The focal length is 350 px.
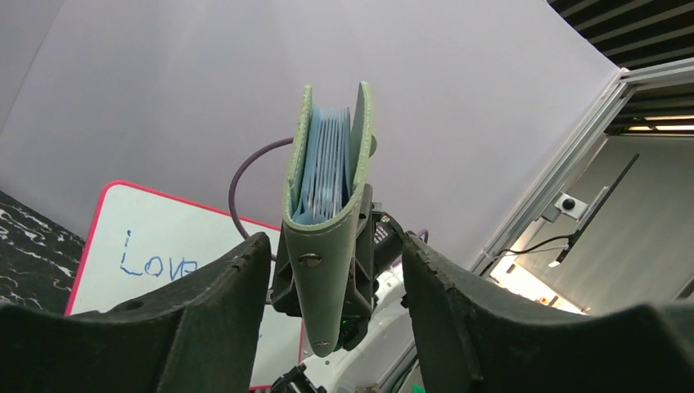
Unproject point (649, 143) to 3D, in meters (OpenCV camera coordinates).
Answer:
(2.988, -0.544, 3.379)

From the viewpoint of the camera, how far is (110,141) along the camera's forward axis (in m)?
0.75

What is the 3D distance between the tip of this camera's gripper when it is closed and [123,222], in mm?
474

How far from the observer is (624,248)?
9.657ft

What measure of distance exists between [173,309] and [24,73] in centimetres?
94.1

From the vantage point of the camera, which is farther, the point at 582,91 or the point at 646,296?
the point at 646,296

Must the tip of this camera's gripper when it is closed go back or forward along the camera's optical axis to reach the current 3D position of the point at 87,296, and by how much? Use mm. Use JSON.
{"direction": "forward", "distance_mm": 308}

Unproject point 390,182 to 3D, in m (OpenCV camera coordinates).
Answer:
(0.109, -0.039, 0.771)

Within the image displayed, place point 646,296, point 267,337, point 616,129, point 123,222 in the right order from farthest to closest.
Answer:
point 616,129
point 646,296
point 267,337
point 123,222

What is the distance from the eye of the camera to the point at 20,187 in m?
0.77

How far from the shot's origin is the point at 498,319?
0.06 meters

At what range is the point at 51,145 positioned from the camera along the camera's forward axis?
752 millimetres

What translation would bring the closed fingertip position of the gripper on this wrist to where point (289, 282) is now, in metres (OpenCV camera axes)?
(-0.032, 0.038, 0.090)

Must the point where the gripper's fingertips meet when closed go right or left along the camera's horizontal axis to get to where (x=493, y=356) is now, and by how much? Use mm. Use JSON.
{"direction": "right", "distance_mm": 28}

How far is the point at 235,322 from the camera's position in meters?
0.10

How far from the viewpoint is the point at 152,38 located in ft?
2.35

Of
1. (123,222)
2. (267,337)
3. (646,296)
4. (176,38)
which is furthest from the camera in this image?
(646,296)

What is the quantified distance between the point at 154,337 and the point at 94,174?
874 mm

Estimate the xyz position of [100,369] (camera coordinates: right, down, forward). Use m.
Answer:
(-0.033, 0.023, 0.047)

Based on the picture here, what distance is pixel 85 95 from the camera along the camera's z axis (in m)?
0.73

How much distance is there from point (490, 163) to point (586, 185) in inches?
148.10

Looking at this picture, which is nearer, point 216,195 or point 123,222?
point 123,222

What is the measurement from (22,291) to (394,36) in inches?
31.37

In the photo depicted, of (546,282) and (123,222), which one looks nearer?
(123,222)

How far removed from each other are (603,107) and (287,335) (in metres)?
0.81

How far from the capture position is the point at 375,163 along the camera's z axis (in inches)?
30.03

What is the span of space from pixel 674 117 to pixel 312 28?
4.29 metres
